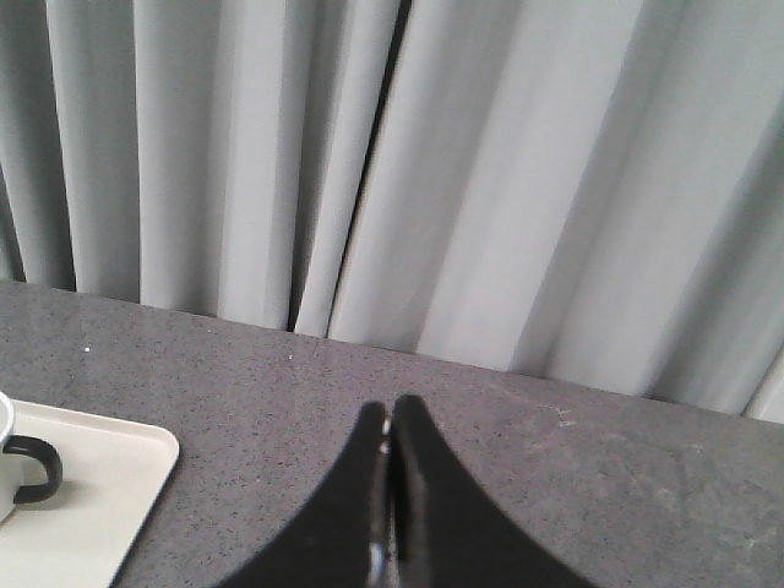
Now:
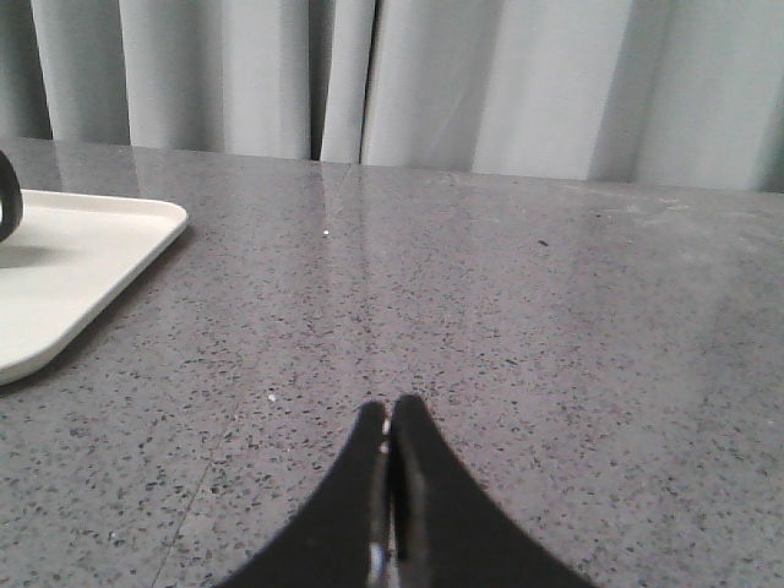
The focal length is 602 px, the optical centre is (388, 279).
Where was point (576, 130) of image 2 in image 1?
[503, 334]
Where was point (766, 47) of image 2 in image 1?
[659, 295]
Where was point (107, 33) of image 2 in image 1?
[127, 212]
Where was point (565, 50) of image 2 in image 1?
[499, 277]
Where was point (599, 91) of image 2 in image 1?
[522, 313]
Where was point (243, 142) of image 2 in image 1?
[233, 307]
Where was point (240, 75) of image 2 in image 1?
[236, 262]
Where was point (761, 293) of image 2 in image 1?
[589, 553]
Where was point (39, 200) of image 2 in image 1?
[67, 417]
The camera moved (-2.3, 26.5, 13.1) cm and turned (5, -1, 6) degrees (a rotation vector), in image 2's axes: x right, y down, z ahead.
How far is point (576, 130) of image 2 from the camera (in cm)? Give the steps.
Match in image 1: (503, 334)
Lens distortion: small
Without the rotation = (503, 334) rotated by (-5, 1, -6) degrees = (523, 375)
Disparity in y = 375 - 130 = 245 px
Pixels from centre = 375 - 279 = 96 px
Depth = (focal length × move down - pixels from centre × move ahead) / disparity = (602 × 26.5 - 96 × 13.1) / 245 = (15953 - 1257.6) / 245 = 14695.4 / 245 = 60.0 cm
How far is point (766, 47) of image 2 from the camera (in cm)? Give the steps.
Match in image 1: (659, 295)
Lens distortion: small
Without the rotation = (659, 295) rotated by (-5, 1, -6) degrees = (676, 319)
Disparity in y = 319 - 47 = 272 px
Pixels from centre = 319 - 279 = 40 px
Depth = (focal length × move down - pixels from centre × move ahead) / disparity = (602 × 26.5 - 40 × 13.1) / 272 = (15953 - 524) / 272 = 15429 / 272 = 56.7 cm
